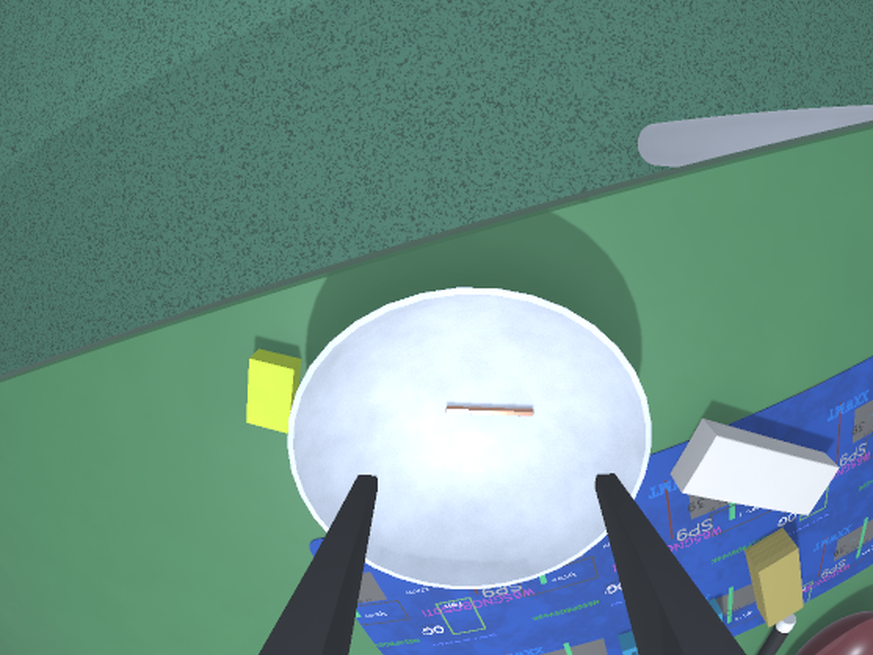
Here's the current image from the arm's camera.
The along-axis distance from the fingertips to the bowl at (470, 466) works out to 12.1cm.
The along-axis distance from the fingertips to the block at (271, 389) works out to 11.2cm.
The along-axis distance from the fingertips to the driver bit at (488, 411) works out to 11.8cm.
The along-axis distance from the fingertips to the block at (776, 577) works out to 9.6cm.
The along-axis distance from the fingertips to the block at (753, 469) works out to 10.3cm.
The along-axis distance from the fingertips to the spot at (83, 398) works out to 12.6cm.
